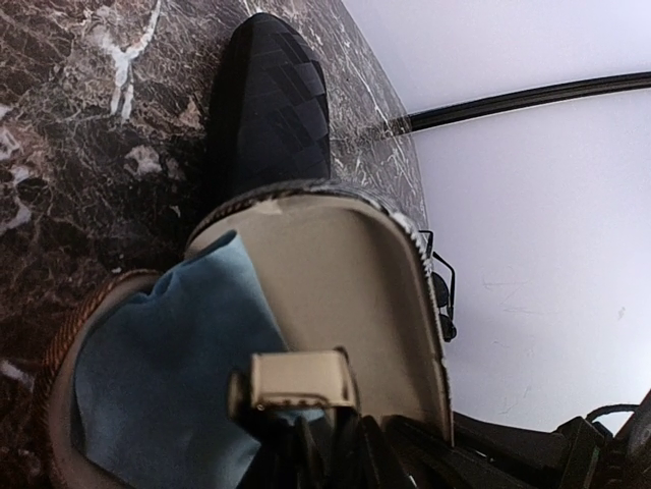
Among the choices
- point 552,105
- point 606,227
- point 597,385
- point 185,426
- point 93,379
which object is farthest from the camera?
point 552,105

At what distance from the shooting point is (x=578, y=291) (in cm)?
56.3

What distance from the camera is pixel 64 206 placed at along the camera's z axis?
84 mm

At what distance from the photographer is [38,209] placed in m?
0.076

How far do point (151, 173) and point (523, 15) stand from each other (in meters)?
0.649

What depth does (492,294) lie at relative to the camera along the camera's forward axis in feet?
2.135

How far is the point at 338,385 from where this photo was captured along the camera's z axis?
2.56 inches

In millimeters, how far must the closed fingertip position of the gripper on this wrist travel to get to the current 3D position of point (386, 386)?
32

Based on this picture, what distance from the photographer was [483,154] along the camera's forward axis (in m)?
0.711

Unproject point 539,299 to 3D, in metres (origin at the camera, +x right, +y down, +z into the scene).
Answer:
(0.450, 0.107, 0.602)

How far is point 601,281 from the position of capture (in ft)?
1.773

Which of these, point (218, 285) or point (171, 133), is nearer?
point (218, 285)

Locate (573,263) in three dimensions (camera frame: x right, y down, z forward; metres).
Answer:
(0.521, 0.035, 0.579)

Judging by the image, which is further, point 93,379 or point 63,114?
point 63,114

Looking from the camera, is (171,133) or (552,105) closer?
(171,133)

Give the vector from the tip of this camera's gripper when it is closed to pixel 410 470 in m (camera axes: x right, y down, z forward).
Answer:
(0.042, 0.052, 0.045)

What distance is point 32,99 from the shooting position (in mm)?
73

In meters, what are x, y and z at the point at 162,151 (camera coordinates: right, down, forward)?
(-0.059, -0.036, 0.121)

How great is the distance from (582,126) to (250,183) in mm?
826

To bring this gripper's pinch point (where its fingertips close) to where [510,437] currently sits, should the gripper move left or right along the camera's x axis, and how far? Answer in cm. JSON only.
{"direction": "right", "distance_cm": 8.1}

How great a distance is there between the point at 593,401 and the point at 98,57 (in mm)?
845

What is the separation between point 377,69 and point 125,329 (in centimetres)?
56.8

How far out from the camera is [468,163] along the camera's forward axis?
0.726 meters

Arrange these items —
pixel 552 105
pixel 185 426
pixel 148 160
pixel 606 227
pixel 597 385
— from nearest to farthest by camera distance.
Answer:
1. pixel 185 426
2. pixel 148 160
3. pixel 597 385
4. pixel 606 227
5. pixel 552 105

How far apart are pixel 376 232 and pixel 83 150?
92 mm

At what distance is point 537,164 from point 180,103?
2.478 feet

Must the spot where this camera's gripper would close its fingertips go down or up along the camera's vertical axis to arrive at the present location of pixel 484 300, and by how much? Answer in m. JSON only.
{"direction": "down", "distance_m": 0.057}
